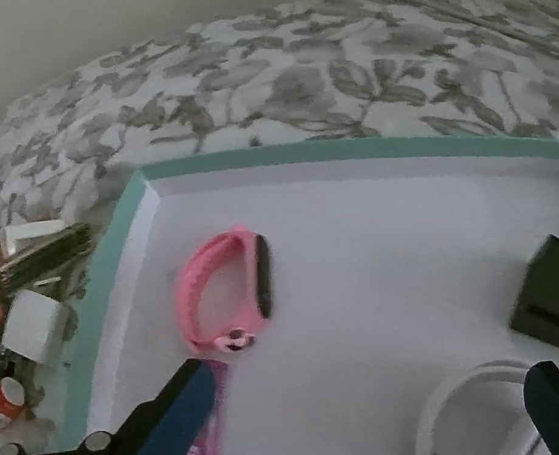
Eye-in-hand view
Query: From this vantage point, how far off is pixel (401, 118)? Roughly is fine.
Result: 24 cm
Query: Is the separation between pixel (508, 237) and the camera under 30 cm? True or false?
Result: true
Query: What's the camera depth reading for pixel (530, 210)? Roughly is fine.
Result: 17 cm
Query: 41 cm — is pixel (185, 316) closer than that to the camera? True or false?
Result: true
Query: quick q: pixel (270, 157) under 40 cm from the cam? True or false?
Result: true
